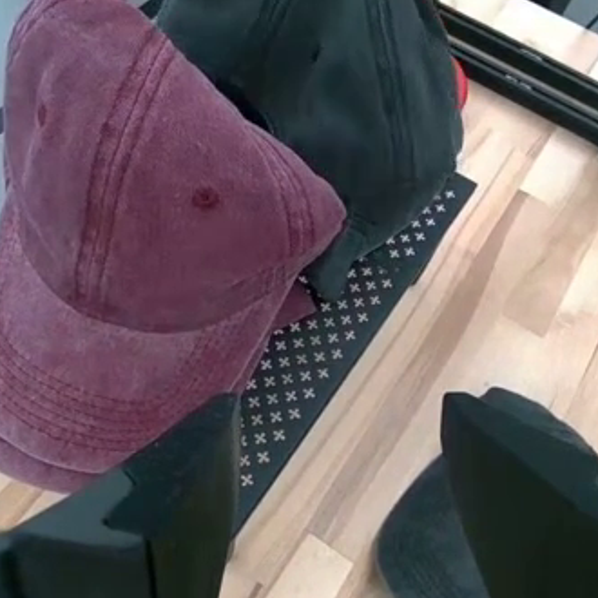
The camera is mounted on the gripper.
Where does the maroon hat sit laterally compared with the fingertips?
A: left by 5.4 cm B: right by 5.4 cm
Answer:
A
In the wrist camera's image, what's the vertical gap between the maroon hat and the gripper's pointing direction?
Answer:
Up by 1.9 cm
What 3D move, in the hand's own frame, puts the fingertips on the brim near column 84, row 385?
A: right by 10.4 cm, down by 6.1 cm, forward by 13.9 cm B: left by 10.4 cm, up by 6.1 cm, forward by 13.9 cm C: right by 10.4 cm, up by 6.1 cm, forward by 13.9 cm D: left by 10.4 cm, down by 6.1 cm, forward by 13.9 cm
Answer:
D
